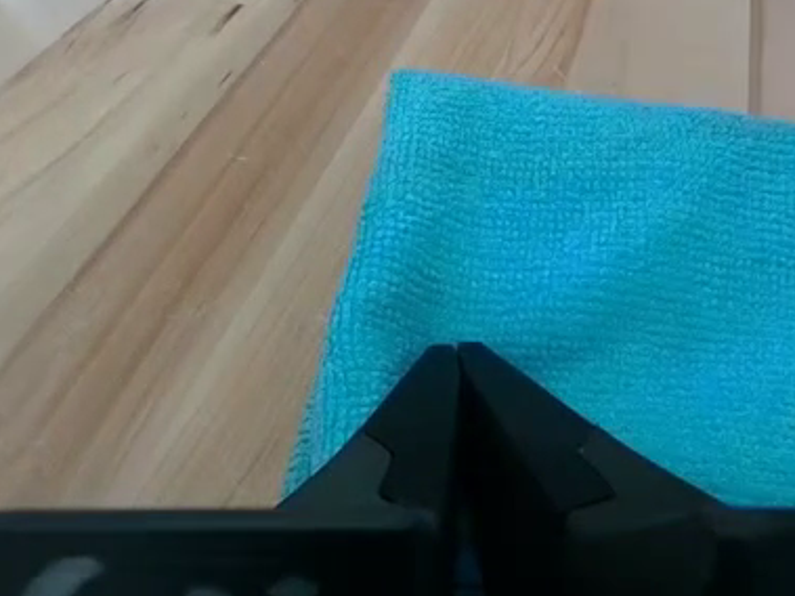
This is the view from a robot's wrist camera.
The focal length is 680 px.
1. What would it take, sideways and vertically, for the arm to point at the blue towel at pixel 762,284?
right by 57 mm, up by 10 mm
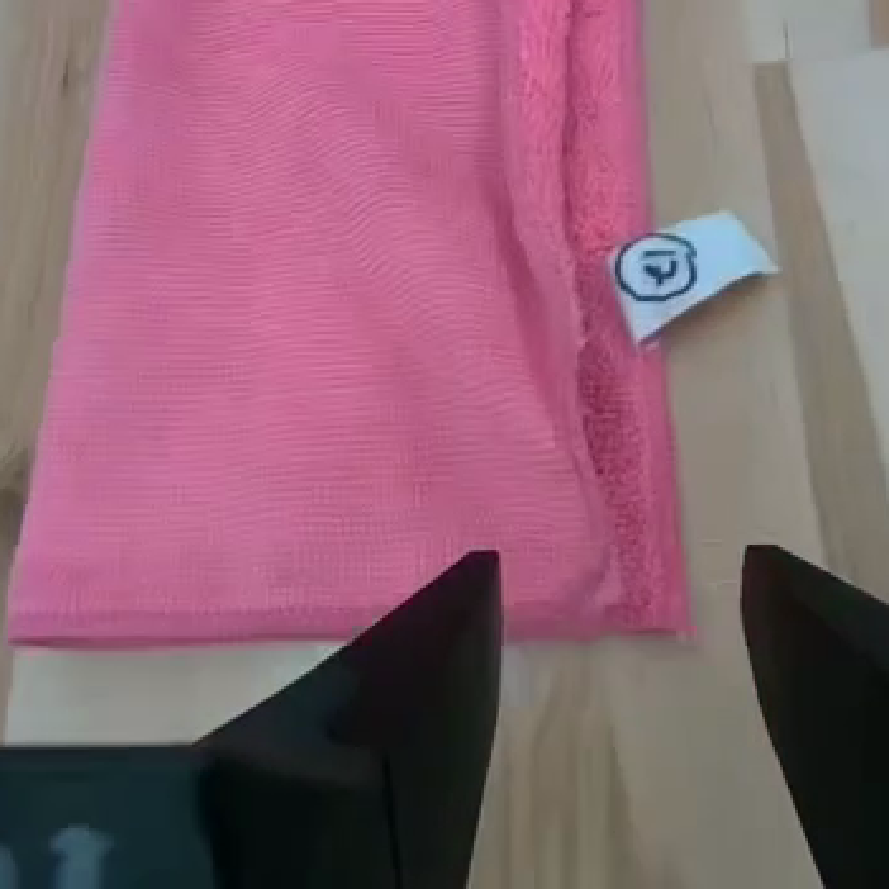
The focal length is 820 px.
2. What would it take, sideways and vertically, for the arm to point at the white label at pixel 690,259?
right by 21 mm, up by 32 mm
